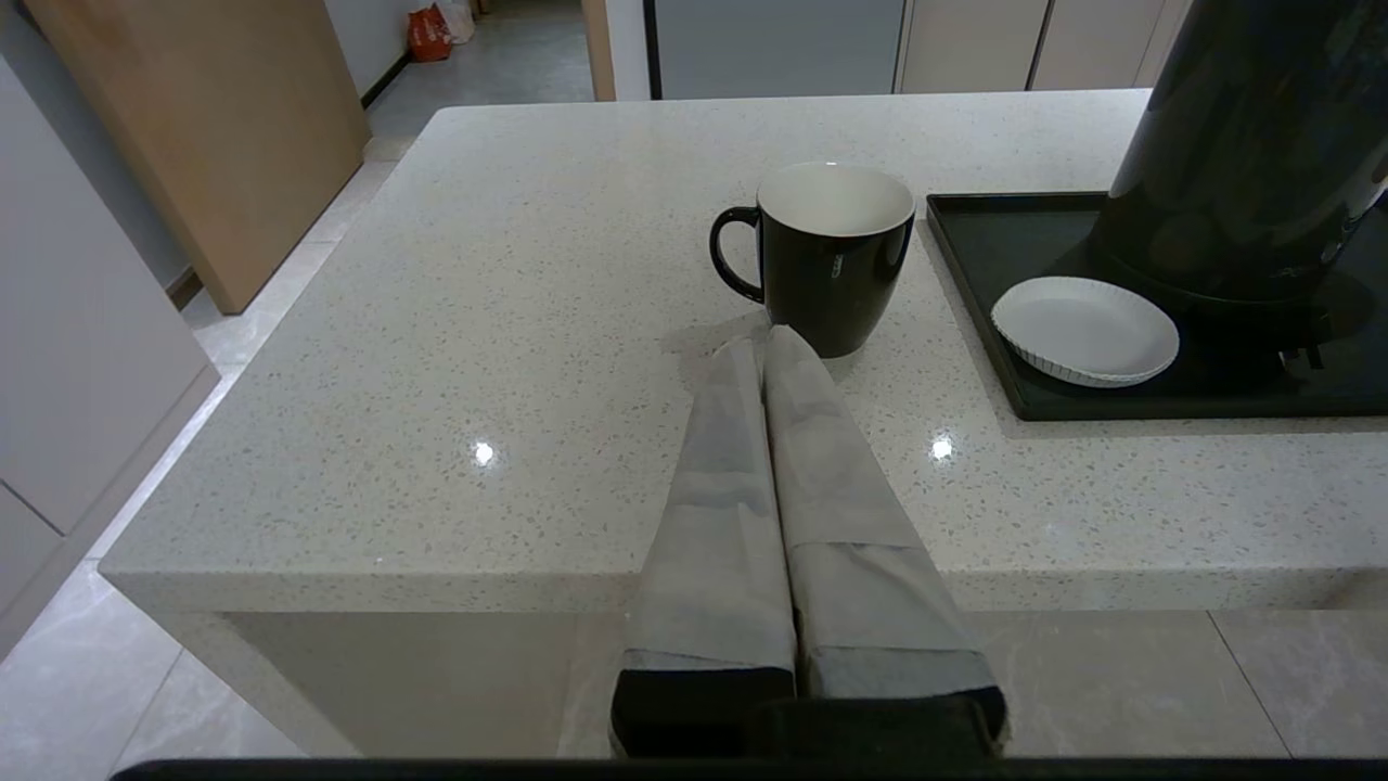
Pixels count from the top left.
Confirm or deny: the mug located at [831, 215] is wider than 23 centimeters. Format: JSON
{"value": false}

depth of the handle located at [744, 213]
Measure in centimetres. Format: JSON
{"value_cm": 42.7}

